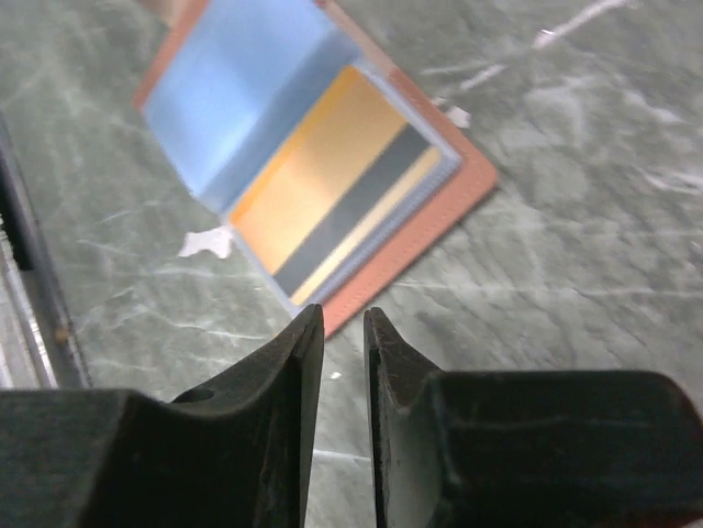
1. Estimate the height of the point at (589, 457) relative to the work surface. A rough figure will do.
Roughly 0.13 m.
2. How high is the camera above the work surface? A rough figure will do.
Roughly 0.17 m.
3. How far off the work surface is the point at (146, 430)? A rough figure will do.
Roughly 0.14 m.
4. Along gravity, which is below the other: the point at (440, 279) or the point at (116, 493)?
The point at (440, 279).
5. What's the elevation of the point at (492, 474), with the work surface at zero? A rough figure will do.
Roughly 0.13 m.
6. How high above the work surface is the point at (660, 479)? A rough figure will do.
Roughly 0.13 m.
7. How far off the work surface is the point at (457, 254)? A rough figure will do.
Roughly 0.00 m.
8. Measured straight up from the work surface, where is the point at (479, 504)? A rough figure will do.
Roughly 0.14 m.
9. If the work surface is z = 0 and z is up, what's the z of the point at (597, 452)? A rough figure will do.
Roughly 0.13 m.
